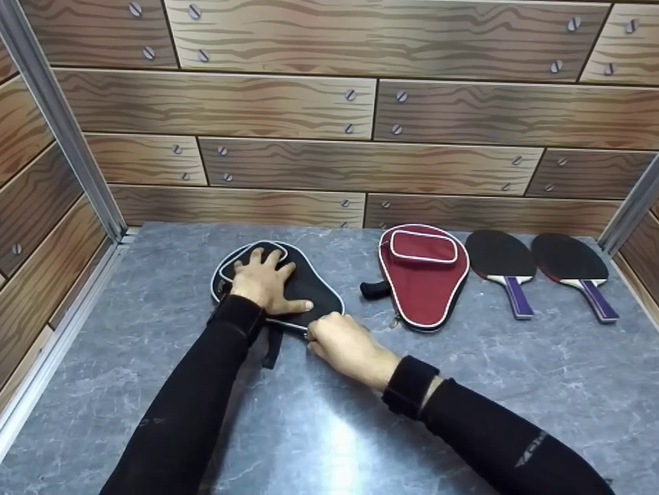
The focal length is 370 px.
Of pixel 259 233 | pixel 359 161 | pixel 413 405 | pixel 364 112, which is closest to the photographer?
pixel 413 405

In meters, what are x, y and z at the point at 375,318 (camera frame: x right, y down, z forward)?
(0.089, 0.137, 0.725)

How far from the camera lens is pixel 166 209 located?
2.918 feet

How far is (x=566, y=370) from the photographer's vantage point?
656 millimetres

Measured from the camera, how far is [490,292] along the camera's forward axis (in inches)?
30.20

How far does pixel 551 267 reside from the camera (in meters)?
0.806

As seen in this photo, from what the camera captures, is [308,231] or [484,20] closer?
[484,20]

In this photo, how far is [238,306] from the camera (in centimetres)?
55.9

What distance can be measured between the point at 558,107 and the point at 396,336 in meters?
0.524

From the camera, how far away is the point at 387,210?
2.843 ft

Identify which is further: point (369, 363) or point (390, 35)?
point (390, 35)

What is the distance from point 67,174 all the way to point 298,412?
0.663 metres

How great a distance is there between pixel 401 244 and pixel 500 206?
10.42 inches

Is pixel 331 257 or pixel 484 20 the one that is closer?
pixel 484 20

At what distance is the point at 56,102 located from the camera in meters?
0.691

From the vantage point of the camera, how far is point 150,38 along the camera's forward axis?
625 mm

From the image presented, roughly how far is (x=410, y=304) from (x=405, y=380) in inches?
9.19

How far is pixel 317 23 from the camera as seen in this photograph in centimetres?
60.2

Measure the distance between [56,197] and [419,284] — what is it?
2.436 feet

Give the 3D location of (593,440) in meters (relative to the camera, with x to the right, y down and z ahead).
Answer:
(0.407, 0.298, 0.575)

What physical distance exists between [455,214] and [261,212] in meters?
0.456

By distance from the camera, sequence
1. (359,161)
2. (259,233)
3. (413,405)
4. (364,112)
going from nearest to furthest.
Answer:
(413,405) < (364,112) < (359,161) < (259,233)

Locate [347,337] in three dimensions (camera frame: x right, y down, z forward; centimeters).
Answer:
(2.8, 13.5, 56.1)
